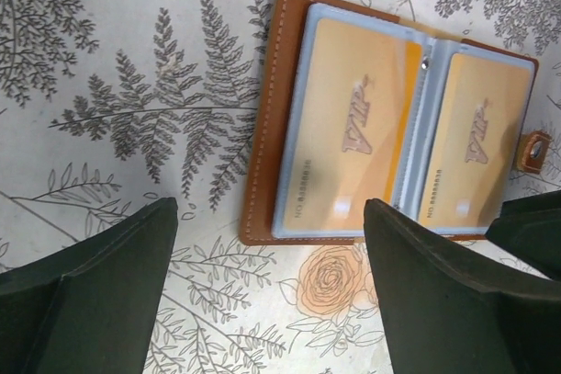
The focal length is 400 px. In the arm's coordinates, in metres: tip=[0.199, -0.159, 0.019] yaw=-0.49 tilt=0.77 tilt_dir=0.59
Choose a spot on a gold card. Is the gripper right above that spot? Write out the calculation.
Gold card: pixel (487, 86)
Going straight down, the gripper lands at: (257, 196)
Error right in the picture ≈ 0.121 m
Error up in the picture ≈ 0.043 m
Picture right, in the arm's axes = (cos(yaw), sin(yaw)) = (cos(-0.49), sin(-0.49)) = (0.882, -0.471)
Picture up, in the arm's axes = (-sin(yaw), cos(yaw)) = (0.471, 0.882)
Move = error right * picture right + error up * picture up = 0.121 * (0.882, -0.471) + 0.043 * (0.471, 0.882) = (0.127, -0.019) m
Goal = tip + move = (0.199, -0.159) + (0.127, -0.019) = (0.326, -0.178) m
Length of the move = sqrt(0.127^2 + (-0.019)^2) = 0.128 m
Lined up (within 0.02 m)? 0.128 >= 0.02, so no
